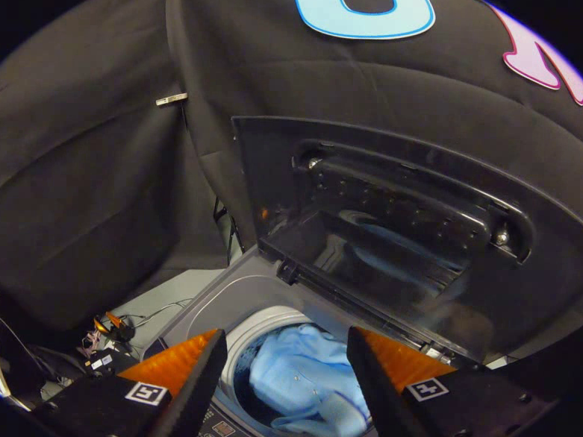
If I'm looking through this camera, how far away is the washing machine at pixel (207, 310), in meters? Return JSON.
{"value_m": 0.303}
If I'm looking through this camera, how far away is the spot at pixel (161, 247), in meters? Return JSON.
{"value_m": 1.059}
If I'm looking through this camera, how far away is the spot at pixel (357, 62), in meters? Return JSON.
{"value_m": 0.379}
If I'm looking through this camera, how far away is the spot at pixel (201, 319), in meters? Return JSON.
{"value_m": 0.294}
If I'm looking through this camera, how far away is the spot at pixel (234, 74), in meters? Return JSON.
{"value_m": 0.590}
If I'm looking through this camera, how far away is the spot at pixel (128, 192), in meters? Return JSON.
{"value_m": 0.780}
